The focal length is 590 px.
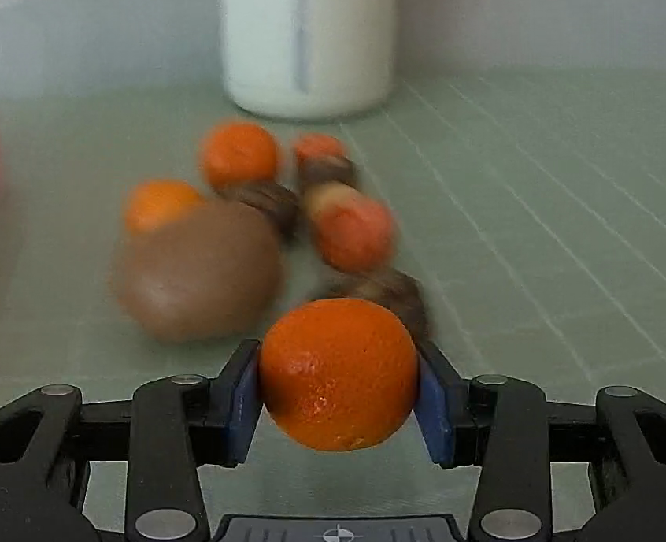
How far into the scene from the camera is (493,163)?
348 millimetres

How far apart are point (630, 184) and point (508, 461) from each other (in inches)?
12.04

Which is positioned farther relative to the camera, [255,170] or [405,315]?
[255,170]

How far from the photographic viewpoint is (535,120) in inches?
16.14

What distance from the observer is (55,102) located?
0.452 metres

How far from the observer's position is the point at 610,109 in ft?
1.436

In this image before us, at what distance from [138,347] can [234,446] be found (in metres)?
0.125

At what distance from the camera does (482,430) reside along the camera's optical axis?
97 millimetres

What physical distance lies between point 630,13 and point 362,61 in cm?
34.6

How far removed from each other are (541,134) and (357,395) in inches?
12.83

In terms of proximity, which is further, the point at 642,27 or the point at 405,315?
the point at 642,27

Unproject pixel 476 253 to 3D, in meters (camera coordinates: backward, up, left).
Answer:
(-0.266, 0.008, -0.066)

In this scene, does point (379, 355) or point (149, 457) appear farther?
point (379, 355)

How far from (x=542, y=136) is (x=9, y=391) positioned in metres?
0.355

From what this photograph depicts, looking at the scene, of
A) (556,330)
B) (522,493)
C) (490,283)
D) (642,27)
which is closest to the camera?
(522,493)

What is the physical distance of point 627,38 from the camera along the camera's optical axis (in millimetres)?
537

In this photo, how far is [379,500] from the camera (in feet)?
0.523

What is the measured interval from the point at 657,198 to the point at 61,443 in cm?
33.7

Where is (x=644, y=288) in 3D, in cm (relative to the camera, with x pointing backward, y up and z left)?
(-24.1, -1.1, -14.0)

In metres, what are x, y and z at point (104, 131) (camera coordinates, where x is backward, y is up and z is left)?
(-0.391, 0.097, 0.164)

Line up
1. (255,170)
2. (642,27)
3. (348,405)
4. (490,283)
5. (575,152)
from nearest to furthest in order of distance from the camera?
(348,405), (490,283), (255,170), (575,152), (642,27)

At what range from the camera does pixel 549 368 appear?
20.3 cm

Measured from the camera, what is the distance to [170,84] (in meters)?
0.484
